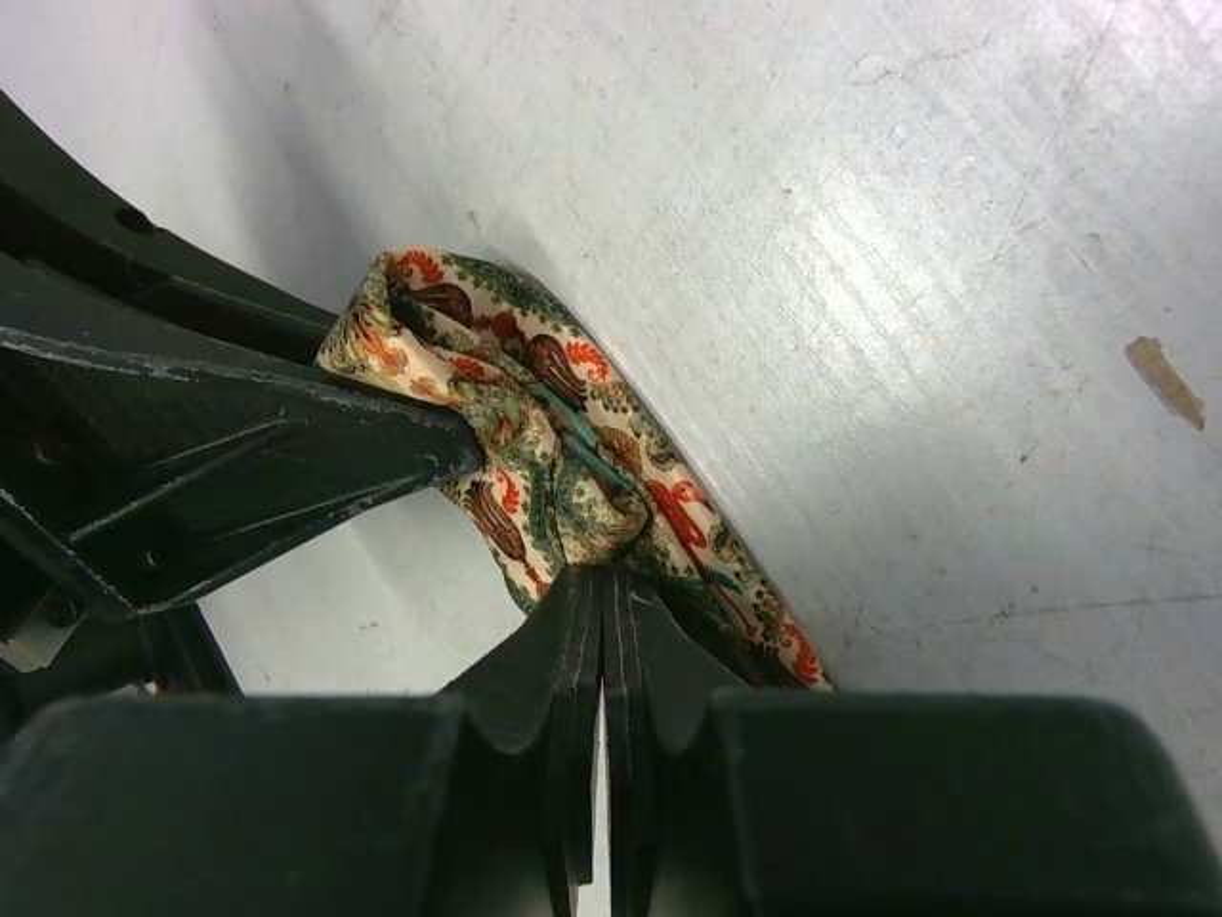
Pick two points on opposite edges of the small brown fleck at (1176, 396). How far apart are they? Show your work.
Real size ≈ 1.3 cm
Opposite edges: (1136, 338), (1199, 429)
Size in the image = √((1199 - 1136)² + (429 - 338)²) = 111 px
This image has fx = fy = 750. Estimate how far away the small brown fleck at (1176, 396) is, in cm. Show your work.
Distance = focal length · real size / size in the image = 750 · 1.3 / 111 = 8.8 cm
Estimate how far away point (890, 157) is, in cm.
10.2
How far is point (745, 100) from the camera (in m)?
0.113
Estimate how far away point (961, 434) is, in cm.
10.6
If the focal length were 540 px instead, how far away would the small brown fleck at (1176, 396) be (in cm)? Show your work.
Distance = focal length · real size / size in the image = 540 · 1.3 / 111 = 6.3 cm
